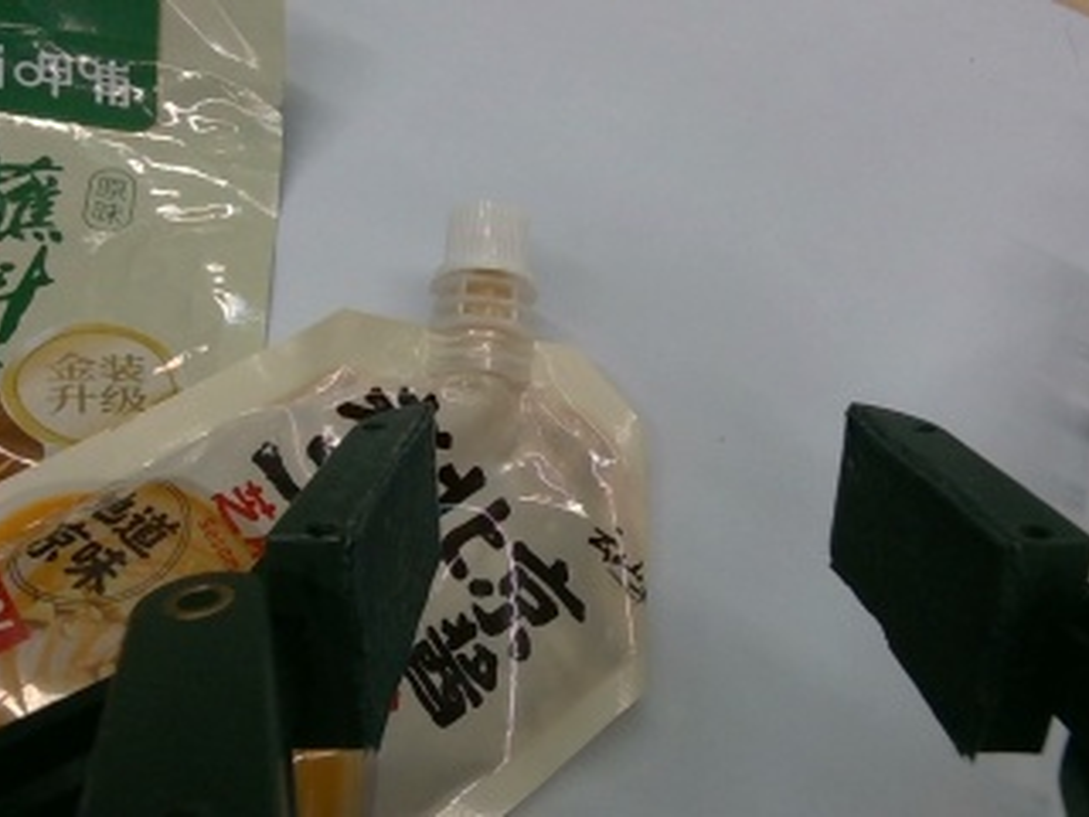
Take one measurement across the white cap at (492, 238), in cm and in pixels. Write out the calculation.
Real span: about 1.9 cm
Edge pixels: (446, 234), (524, 241)
Apparent span = sqrt((524 - 446)^2 + (241 - 234)^2) = 78 px
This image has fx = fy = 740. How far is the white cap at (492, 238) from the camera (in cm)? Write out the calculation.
Distance from the camera = focal length * real span / apparent span = 740 * 1.9 / 78 = 18.0 cm
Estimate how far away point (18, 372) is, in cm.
13.0
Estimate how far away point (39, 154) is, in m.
0.161
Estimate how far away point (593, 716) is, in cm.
13.2
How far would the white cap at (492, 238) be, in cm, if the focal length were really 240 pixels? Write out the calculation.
Distance from the camera = focal length * real span / apparent span = 240 * 1.9 / 78 = 5.8 cm
